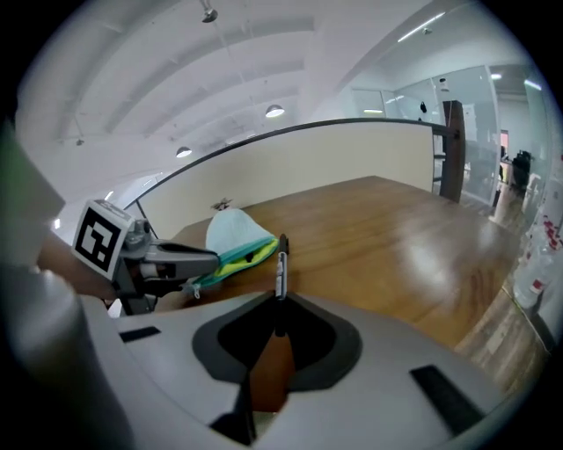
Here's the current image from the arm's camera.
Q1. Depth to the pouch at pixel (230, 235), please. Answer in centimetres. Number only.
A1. 25.7

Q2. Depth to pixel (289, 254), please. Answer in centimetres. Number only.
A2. 22.6

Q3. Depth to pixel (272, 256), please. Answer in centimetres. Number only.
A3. 23.3

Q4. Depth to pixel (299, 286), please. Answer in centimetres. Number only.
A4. 16.3

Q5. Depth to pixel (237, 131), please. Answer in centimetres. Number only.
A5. 356.3

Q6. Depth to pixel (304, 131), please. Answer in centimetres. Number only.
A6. 46.7

